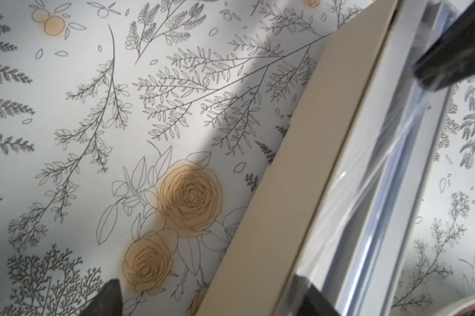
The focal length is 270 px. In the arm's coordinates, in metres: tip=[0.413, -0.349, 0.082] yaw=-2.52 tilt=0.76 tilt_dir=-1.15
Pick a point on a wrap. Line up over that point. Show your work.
Wrap: pixel (359, 166)
Going straight down, the gripper lands at: (184, 262)
Gap right in the image ≈ 0.064 m
Gap up in the image ≈ 0.041 m
Image right, in the arm's axes = (cos(yaw), sin(yaw)) = (cos(-2.52), sin(-2.52)) = (-0.813, -0.582)
Image up, in the arm's axes = (-sin(yaw), cos(yaw)) = (0.582, -0.813)
Move = gap right * image right + gap up * image up = 0.064 * (-0.813, -0.582) + 0.041 * (0.582, -0.813) = (-0.028, -0.071) m
New position = tip + move = (0.413, -0.349) + (-0.028, -0.071) = (0.385, -0.420) m
Length of the move = sqrt((-0.028)^2 + (-0.071)^2) = 0.076 m
Already lined up (within 0.02 m)? 0.076 >= 0.02, so no
